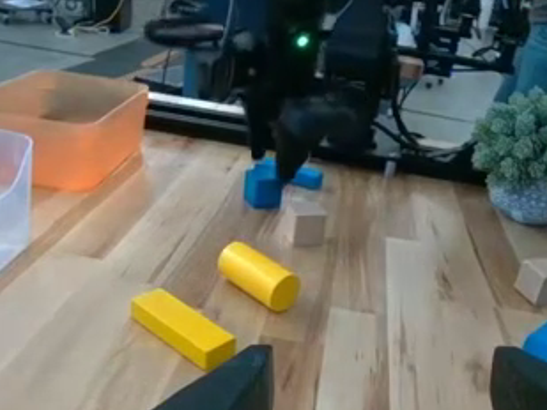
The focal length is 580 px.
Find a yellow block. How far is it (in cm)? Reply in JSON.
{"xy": [165, 315], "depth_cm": 36.7}
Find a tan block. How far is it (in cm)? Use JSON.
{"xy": [542, 281], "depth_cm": 47.7}
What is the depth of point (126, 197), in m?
0.549
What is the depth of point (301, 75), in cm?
47.7
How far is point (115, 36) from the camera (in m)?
4.950
